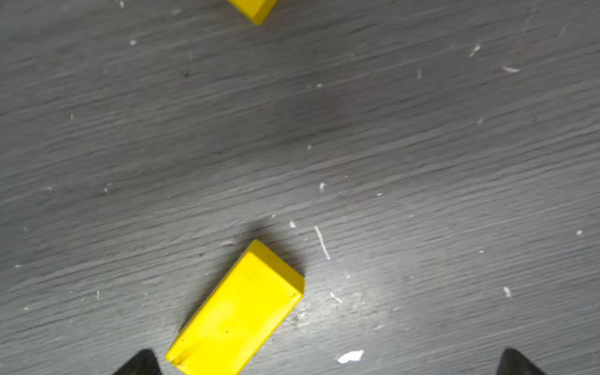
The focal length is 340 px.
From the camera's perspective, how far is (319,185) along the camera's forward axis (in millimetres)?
153

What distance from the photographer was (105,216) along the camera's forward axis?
164 mm

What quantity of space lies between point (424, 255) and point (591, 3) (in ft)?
0.403

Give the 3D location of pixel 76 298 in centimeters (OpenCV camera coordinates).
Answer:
(-10.1, 4.7, 17.3)

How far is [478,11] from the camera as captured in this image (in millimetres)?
132

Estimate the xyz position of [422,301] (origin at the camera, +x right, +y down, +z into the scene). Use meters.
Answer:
(0.059, 0.050, 0.161)

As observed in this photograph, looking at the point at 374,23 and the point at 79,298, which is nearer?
the point at 374,23

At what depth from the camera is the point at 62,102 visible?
15.5cm

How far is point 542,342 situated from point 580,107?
10.6 centimetres

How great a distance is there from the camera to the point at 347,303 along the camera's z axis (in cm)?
16.4

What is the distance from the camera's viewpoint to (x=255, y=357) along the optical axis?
0.173 metres

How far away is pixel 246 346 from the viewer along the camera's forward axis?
0.156 meters

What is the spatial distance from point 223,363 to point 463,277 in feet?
0.375

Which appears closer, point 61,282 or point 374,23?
point 374,23

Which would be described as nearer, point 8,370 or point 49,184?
point 49,184

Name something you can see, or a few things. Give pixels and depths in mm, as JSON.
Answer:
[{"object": "loose short yellow block", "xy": [236, 318], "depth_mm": 153}]

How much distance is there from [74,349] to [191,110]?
0.121 metres

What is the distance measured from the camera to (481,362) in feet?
0.540
